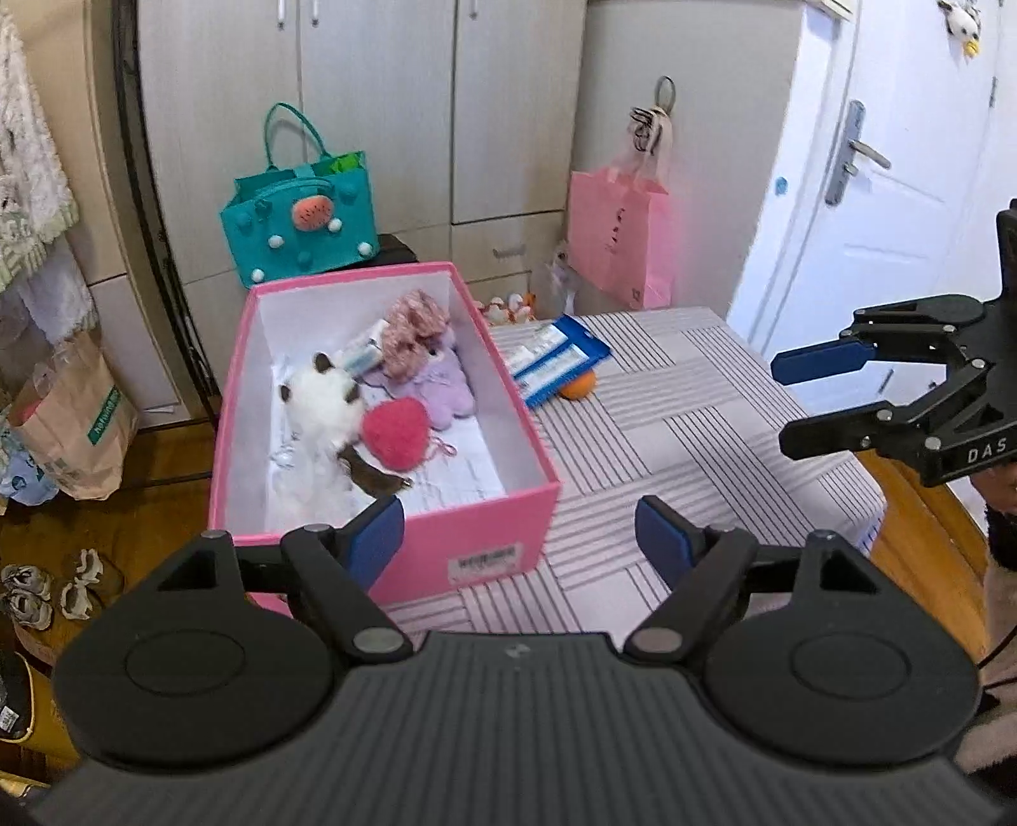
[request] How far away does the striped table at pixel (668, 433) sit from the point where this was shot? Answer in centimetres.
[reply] 47.0 centimetres
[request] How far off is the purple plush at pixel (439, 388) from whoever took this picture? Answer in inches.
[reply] 17.3 inches
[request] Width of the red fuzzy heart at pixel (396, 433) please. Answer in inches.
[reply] 2.3 inches
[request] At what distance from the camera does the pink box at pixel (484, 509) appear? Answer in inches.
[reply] 10.1 inches
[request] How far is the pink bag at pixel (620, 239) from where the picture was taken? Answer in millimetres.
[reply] 995 millimetres
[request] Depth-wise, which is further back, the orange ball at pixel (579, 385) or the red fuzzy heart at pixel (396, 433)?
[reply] the orange ball
